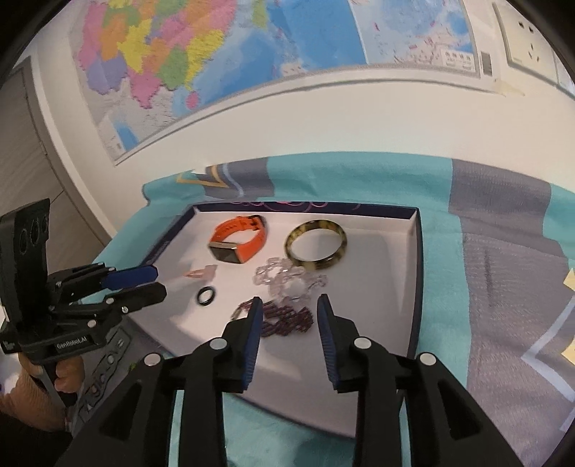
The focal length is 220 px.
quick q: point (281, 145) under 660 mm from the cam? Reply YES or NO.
YES
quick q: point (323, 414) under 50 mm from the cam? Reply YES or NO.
NO
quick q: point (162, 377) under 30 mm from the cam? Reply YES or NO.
NO
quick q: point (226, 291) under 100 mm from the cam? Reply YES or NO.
NO
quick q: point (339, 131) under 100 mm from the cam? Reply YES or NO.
NO
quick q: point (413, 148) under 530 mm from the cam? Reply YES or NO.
YES
